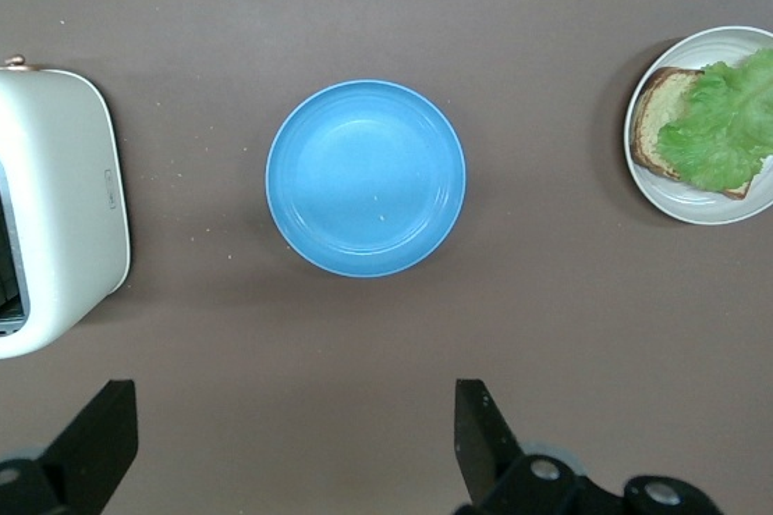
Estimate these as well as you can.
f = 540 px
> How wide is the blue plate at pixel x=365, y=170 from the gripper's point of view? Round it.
I'd say 20 cm.
